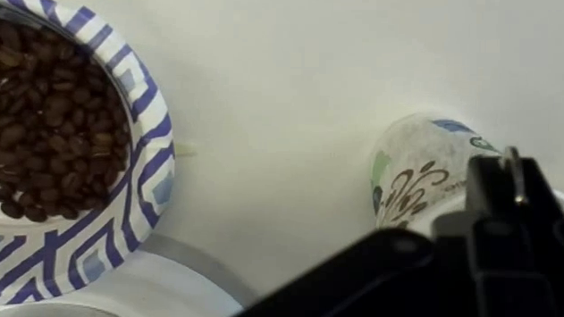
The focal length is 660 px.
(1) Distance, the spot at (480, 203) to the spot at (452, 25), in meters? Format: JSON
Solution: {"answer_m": 0.192}
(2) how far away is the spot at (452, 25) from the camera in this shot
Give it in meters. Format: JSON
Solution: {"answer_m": 0.313}
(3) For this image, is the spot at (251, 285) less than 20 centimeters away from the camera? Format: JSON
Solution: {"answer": false}
